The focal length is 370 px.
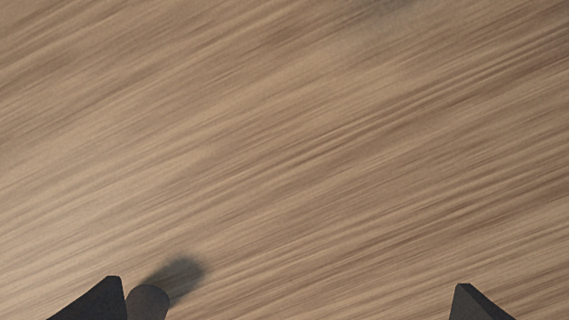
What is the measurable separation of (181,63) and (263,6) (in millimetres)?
48

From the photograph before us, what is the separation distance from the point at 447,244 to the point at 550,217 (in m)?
0.06

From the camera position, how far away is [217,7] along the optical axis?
170mm

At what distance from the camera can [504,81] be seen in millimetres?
185

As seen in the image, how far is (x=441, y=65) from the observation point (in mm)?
181

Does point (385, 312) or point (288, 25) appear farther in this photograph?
point (385, 312)

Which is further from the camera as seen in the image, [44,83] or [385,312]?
[385,312]

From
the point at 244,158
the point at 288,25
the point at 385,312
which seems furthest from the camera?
the point at 385,312

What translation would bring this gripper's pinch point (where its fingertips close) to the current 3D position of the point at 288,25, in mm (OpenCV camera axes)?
(1, -104, 67)

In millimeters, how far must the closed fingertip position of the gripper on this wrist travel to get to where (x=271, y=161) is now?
100

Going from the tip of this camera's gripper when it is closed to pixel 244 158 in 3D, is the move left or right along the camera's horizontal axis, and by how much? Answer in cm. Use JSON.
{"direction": "left", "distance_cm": 2.2}

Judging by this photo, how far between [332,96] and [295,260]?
0.327 feet

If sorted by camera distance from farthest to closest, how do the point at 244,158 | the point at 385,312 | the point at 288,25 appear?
the point at 385,312
the point at 244,158
the point at 288,25

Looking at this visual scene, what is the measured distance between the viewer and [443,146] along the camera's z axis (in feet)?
0.64

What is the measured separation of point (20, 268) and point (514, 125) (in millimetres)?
289

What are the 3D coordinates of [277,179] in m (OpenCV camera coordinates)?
(-0.004, 0.010, 0.201)

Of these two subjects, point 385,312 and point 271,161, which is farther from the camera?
point 385,312

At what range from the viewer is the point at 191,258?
0.22m

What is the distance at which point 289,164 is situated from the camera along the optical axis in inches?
7.79

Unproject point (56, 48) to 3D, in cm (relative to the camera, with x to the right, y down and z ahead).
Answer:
(-10.8, -5.3, 17.5)

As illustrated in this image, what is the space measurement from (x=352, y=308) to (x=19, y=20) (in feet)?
0.78

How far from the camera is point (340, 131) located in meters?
0.19

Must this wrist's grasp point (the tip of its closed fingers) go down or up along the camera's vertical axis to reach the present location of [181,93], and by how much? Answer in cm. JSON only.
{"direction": "up", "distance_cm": 7.4}

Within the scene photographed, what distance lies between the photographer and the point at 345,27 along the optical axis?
0.572 ft

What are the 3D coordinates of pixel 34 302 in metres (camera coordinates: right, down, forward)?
(-0.153, 0.087, 0.226)

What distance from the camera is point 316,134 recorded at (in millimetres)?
192

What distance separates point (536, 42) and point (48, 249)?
0.927 ft
